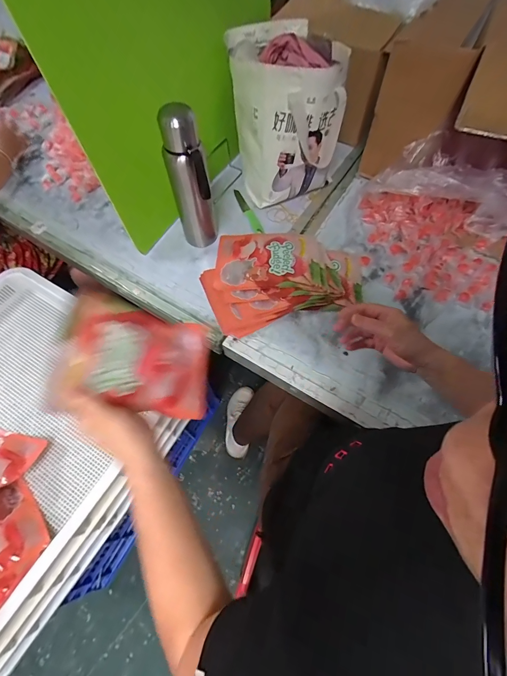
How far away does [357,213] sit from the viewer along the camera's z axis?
791 millimetres

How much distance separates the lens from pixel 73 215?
81.2cm

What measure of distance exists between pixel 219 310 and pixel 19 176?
71.4 centimetres

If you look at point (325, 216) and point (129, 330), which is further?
point (325, 216)

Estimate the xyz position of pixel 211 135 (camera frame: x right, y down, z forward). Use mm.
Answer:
(-106, -507, 806)

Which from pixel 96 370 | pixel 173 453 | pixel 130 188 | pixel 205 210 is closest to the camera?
pixel 96 370

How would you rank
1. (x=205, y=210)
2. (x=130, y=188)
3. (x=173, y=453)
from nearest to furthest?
(x=130, y=188) → (x=205, y=210) → (x=173, y=453)

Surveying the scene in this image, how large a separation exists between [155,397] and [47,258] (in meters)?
0.717

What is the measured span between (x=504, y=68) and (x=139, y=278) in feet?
2.549

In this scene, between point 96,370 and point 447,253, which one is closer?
point 96,370

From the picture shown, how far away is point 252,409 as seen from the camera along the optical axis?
1.082 metres

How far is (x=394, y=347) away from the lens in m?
0.465

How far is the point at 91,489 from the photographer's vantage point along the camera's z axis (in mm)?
576

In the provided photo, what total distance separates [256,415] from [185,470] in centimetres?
33.2

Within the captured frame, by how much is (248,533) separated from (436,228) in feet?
3.435

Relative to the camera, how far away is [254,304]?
660 millimetres

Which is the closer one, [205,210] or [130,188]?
[130,188]

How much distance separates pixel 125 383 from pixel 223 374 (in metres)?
0.859

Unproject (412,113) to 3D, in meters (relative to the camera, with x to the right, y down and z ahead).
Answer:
(0.401, -0.566, 0.810)

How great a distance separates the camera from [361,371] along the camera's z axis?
0.619m

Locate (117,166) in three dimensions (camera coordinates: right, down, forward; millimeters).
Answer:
(-239, -301, 565)

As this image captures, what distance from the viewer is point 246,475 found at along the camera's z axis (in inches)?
44.86

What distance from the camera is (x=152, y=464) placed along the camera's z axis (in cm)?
38.8
